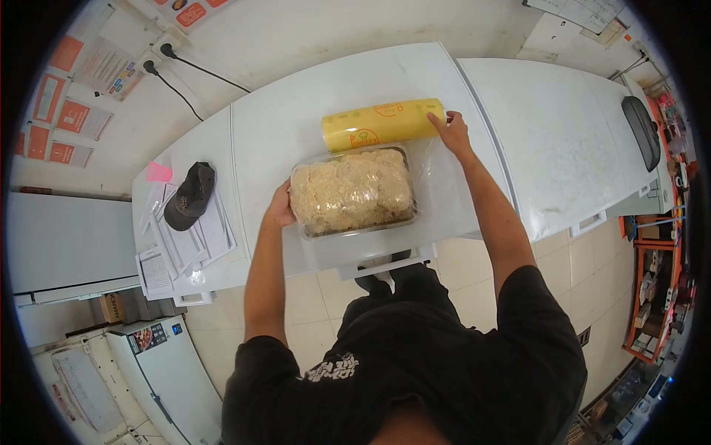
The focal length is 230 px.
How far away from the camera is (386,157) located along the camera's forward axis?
0.487 metres

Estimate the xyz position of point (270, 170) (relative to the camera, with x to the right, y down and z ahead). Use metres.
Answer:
(-0.263, -0.179, 0.652)

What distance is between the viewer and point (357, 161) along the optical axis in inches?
19.02

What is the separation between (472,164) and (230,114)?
0.819 metres

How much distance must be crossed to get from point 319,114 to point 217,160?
404mm

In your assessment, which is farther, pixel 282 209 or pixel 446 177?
pixel 446 177

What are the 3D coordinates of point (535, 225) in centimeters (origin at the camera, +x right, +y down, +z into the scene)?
(57.4, -1.0, 56.0)

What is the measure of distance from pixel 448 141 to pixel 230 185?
666mm

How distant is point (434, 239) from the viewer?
59.7cm

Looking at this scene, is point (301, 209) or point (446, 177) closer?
point (301, 209)

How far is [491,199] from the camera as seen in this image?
1.224 ft

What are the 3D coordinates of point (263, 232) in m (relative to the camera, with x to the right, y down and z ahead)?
(-0.205, 0.009, 0.478)

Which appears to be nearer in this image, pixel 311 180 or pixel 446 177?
pixel 311 180

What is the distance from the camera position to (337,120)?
1.699 ft

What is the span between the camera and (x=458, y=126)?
45.8 cm

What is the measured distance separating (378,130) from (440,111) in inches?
6.54

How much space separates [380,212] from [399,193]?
84mm

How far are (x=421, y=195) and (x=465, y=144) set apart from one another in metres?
0.188

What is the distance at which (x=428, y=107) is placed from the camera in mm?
485

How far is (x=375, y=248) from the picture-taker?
598 millimetres

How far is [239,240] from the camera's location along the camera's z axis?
2.189 feet
